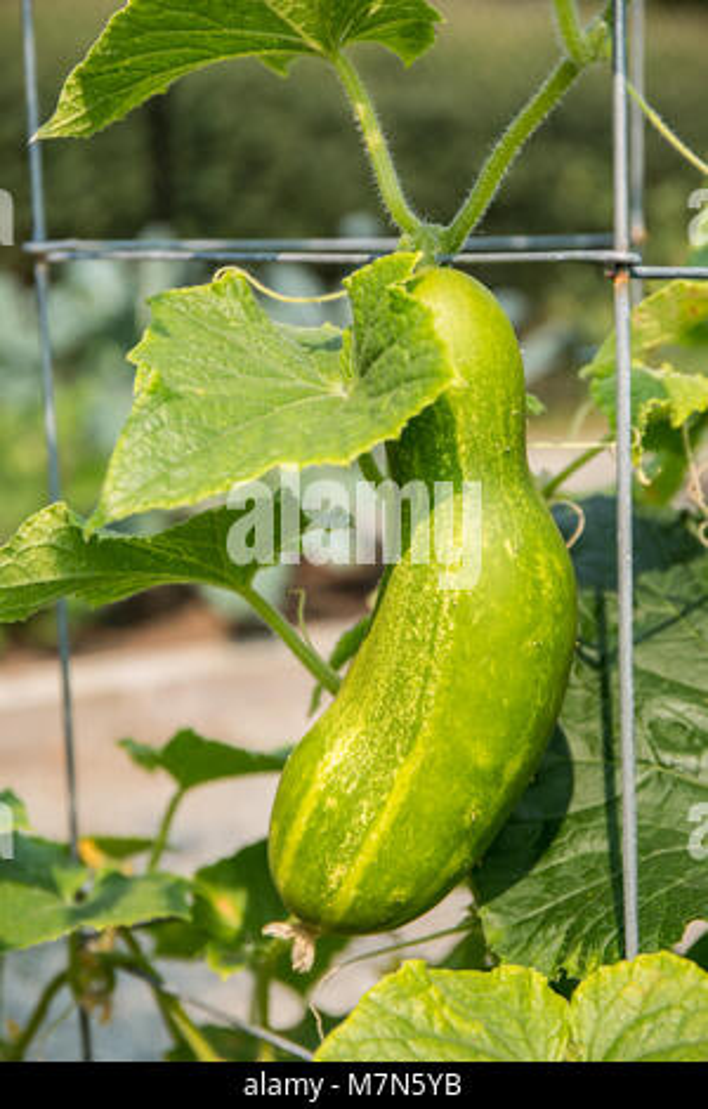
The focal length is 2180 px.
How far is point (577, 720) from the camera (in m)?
0.611
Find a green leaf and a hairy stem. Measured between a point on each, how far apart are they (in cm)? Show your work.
Green leaf: at (270, 388), depth ≈ 51.1 cm
Hairy stem: at (508, 152), depth ≈ 55.4 cm
Offset across the image ≈ 8.6 cm
Depth offset = 55.4 - 51.1 = 4.3 cm
Total distance = √(offset across the image² + depth offset²) = √(8.6² + 4.3²) = 9.6 cm
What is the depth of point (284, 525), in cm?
59.8
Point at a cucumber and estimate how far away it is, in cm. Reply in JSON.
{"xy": [435, 666], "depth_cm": 52.7}
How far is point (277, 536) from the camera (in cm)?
59.9
